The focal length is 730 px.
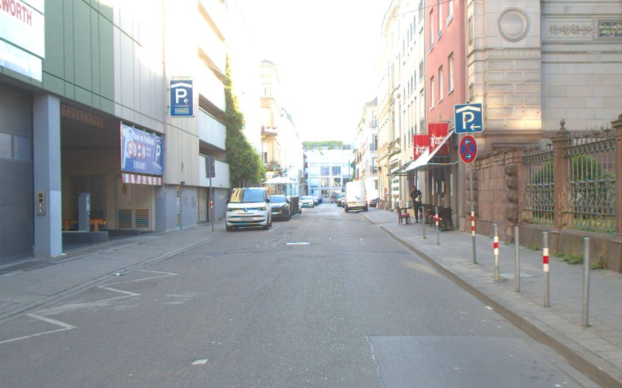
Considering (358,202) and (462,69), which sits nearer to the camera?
(462,69)

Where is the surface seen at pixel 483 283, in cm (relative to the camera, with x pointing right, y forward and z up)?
(282, 1172, -140)

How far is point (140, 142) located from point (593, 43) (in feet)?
54.0

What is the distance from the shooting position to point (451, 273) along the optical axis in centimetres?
1453

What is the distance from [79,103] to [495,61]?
13.1m

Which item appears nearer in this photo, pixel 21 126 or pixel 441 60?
pixel 21 126

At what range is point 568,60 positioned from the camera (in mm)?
24601

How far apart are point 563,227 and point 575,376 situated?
9751mm

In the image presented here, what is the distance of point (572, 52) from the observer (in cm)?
2461

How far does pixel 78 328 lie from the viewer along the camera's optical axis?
8989 mm

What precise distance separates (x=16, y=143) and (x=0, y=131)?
213 cm

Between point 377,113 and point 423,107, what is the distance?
35.1 metres

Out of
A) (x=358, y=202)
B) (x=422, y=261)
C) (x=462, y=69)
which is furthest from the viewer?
(x=358, y=202)

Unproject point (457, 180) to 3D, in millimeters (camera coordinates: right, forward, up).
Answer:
(5660, 27860, 506)

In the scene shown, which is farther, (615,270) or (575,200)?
(575,200)

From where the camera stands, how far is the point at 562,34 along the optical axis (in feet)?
81.0

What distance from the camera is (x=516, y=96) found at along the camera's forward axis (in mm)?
23972

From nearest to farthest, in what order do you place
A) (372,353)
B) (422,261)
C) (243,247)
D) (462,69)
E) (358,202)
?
(372,353)
(422,261)
(243,247)
(462,69)
(358,202)

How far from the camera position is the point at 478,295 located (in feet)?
36.7

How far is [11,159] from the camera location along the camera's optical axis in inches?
681

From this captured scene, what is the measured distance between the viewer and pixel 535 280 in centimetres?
1164

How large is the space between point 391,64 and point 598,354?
50559 mm

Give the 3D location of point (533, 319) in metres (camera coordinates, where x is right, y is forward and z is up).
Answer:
(2.64, 8.49, -1.42)
